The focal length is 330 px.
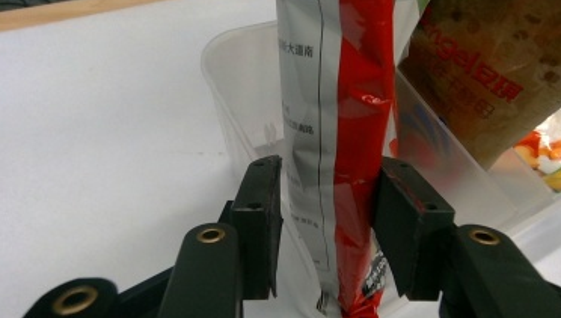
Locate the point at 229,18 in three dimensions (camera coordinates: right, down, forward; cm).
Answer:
(-4.8, -13.3, 31.4)

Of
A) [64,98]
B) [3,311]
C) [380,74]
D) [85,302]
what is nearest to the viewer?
[85,302]

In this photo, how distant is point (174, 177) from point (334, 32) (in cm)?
17.2

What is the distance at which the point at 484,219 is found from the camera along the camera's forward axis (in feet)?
0.568

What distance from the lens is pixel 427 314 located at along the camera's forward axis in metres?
0.185

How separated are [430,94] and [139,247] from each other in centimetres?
18.8

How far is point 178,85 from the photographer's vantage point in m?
0.264

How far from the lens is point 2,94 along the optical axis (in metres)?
0.245

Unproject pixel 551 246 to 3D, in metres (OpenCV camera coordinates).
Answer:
(0.187, 0.061, 0.215)

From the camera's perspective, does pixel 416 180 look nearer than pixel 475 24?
Yes

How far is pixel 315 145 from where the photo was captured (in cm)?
8.8

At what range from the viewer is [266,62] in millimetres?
179

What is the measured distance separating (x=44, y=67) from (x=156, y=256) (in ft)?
0.601

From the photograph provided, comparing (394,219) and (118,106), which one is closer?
(394,219)

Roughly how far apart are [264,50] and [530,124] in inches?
5.19

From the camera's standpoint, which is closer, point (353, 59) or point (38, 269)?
point (353, 59)

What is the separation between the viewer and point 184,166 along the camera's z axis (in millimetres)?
225

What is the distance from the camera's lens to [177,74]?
0.269 m

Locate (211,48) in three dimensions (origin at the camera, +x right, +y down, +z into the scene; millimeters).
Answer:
(-31, -50, 153)

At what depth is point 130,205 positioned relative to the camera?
20.7 centimetres

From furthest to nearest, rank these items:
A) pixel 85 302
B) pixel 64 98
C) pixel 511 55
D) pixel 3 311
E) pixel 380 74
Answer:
1. pixel 64 98
2. pixel 3 311
3. pixel 511 55
4. pixel 380 74
5. pixel 85 302

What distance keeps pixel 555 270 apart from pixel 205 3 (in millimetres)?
361
